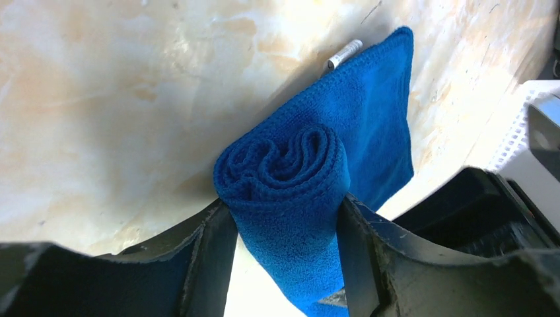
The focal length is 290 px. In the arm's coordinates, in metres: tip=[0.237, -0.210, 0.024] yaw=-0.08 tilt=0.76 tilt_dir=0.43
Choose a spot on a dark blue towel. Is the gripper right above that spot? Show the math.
Dark blue towel: at (290, 165)
Going straight down, the gripper lands at: (284, 195)
Gap right in the picture ≈ -0.003 m
Gap up in the picture ≈ 0.024 m
Picture right, in the arm's axes = (cos(yaw), sin(yaw)) = (cos(-0.08), sin(-0.08)) = (0.997, -0.080)
Picture up, in the arm's axes = (-sin(yaw), cos(yaw)) = (0.080, 0.997)
Move = gap right × picture right + gap up × picture up = -0.003 × (0.997, -0.080) + 0.024 × (0.080, 0.997) = (-0.001, 0.024) m
New position = tip + move = (0.237, -0.210) + (-0.001, 0.024) = (0.236, -0.186) m
Distance to move = √((-0.001)² + 0.024²) = 0.024 m
Lined up (within 0.02 m)? 0.024 ≥ 0.02, so no
